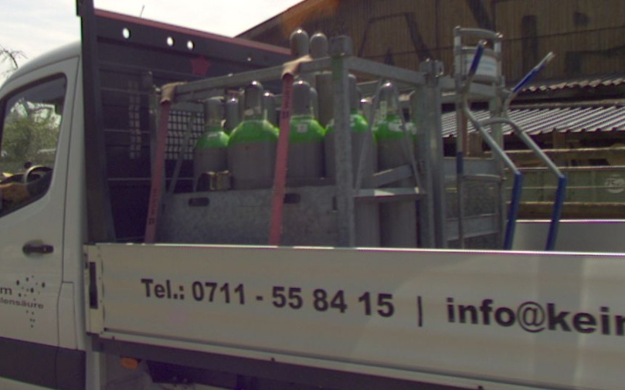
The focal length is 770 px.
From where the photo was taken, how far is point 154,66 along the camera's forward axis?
10.8ft

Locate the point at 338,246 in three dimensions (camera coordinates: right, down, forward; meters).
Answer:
(0.09, 0.18, 2.88)

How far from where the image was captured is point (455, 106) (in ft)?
10.8

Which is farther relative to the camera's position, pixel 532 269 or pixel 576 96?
pixel 576 96

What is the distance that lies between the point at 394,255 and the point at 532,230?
49cm

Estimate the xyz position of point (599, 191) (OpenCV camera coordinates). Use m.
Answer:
(0.87, -0.01, 2.57)

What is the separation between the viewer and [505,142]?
2.82 metres

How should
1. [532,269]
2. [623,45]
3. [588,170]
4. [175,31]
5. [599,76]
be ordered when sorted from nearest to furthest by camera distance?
[532,269] < [599,76] < [588,170] < [623,45] < [175,31]

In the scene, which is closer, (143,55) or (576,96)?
(576,96)

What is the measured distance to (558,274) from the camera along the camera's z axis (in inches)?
91.0

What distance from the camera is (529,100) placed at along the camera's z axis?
2660 millimetres

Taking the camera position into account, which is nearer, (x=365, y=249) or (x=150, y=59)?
(x=365, y=249)

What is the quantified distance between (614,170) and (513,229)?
0.35 meters

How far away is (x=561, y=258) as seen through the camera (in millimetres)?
2324

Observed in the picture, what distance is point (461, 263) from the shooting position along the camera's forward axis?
97.3 inches

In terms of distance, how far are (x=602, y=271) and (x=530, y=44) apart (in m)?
0.79

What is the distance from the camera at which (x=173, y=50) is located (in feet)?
10.8

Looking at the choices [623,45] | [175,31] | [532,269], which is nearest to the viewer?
[532,269]

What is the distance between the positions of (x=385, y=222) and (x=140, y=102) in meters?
1.23

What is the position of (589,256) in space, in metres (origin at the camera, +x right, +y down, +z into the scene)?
(0.84, 0.18, 2.58)

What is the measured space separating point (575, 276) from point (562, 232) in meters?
0.34

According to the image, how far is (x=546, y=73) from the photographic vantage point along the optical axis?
9.62 ft

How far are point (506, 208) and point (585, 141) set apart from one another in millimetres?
337
